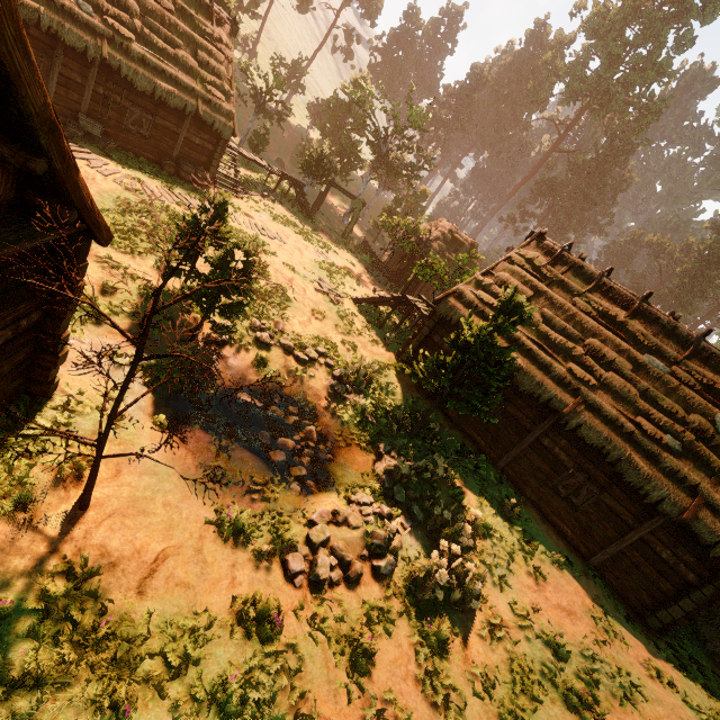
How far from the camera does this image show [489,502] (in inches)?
480

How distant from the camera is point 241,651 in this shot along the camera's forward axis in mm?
5488

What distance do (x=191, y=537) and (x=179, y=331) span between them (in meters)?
6.06

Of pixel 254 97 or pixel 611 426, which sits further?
pixel 254 97

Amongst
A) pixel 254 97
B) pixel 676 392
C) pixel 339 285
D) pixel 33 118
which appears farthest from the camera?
pixel 254 97

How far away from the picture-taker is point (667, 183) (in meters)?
74.1

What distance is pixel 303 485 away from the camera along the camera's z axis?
9789 millimetres

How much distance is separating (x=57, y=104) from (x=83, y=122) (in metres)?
1.21

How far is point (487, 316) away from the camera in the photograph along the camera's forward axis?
1415cm

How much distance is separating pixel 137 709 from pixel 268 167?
2791 centimetres

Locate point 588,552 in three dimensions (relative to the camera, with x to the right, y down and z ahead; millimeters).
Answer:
(7636, 6435, 12008)

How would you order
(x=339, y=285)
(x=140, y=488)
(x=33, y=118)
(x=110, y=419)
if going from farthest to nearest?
(x=339, y=285) → (x=140, y=488) → (x=110, y=419) → (x=33, y=118)

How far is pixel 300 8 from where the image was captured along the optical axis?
4794cm

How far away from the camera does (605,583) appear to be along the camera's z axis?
1174cm

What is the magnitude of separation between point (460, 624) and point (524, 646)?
1522mm

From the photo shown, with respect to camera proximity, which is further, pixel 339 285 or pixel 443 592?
pixel 339 285

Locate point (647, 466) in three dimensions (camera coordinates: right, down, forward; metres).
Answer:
(8.75, 3.24, 10.96)

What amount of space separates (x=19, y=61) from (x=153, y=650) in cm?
692

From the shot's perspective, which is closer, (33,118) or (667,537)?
(33,118)

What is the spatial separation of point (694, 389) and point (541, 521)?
6.85m

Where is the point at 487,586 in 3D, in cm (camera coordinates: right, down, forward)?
(338, 600, 952)

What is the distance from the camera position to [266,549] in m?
6.99

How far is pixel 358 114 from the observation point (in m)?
44.8
